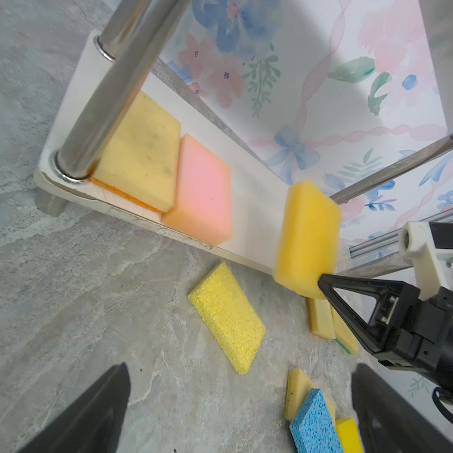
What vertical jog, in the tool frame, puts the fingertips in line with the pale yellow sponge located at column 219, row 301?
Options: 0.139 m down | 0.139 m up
0.139 m down
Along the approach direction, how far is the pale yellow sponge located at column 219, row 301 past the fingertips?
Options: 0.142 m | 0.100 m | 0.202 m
0.202 m
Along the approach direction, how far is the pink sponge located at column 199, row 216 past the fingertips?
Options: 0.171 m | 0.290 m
0.171 m
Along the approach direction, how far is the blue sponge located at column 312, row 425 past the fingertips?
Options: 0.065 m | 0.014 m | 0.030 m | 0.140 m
0.140 m
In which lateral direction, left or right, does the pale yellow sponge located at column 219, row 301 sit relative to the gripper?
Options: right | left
left
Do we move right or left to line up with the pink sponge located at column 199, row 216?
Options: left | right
left
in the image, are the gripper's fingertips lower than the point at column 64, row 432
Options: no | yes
no
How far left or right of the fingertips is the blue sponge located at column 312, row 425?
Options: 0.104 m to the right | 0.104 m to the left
0.104 m to the right
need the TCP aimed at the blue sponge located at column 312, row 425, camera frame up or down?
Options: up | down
down
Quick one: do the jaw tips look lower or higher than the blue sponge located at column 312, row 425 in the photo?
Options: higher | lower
higher
